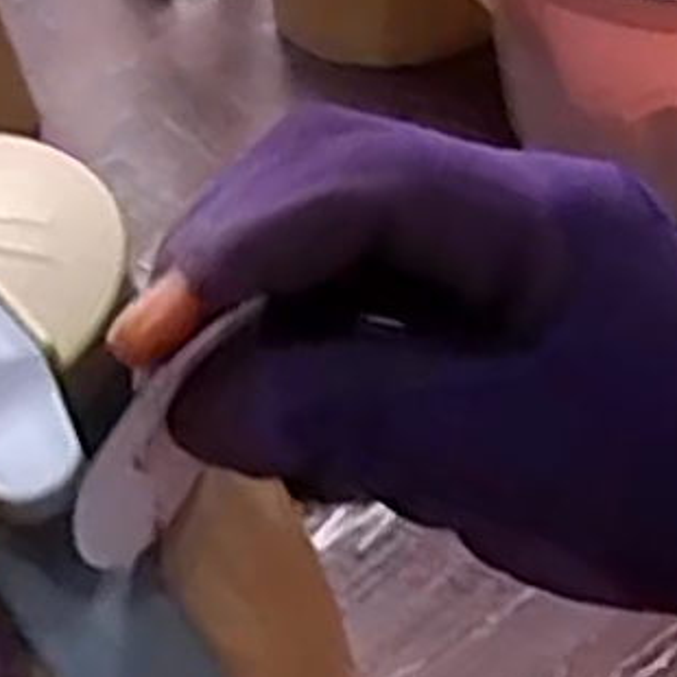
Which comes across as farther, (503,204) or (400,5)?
(400,5)

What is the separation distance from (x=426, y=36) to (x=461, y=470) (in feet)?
1.612

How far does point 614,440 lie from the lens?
24.7 centimetres

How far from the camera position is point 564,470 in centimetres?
24.6

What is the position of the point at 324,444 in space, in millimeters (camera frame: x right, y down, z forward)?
(-2, 17, 241)

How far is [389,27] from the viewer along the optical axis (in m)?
0.710

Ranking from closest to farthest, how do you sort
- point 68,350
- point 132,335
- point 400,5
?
point 132,335 → point 68,350 → point 400,5

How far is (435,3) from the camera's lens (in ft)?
2.254

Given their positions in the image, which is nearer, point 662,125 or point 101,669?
point 101,669

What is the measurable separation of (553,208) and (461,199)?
17 mm

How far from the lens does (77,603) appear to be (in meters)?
0.256

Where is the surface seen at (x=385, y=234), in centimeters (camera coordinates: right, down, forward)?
(0.8, -1.7, 23.8)

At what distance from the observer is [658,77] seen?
0.547 m

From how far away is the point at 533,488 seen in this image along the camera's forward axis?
0.245 metres

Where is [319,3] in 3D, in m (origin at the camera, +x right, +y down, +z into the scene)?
(-0.010, -0.174, 0.735)

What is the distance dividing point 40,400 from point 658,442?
0.105 meters

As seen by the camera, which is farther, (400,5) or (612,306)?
(400,5)

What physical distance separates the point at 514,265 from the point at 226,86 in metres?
0.519

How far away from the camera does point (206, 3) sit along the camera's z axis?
79.8cm

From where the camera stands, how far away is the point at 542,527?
9.71 inches

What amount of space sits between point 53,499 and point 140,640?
0.117ft

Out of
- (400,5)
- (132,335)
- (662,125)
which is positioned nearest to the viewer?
(132,335)

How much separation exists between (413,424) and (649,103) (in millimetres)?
355
